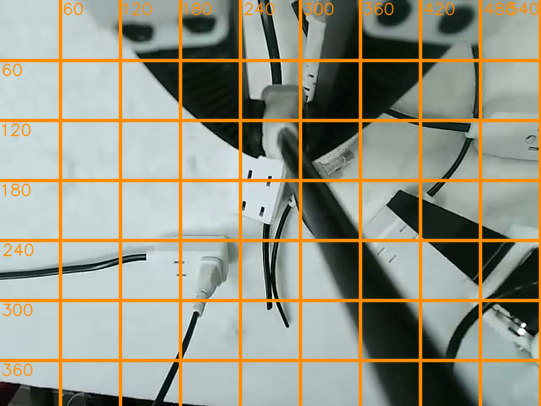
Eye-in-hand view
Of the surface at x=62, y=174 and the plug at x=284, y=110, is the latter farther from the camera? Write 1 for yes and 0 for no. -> 0
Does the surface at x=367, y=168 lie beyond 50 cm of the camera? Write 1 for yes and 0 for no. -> 0
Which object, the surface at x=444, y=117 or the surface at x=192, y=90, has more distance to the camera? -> The surface at x=444, y=117
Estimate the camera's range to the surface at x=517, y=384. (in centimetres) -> Approximately 41.2 cm
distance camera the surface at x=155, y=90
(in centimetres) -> Approximately 21.6 cm
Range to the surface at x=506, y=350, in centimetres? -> Approximately 37.7 cm
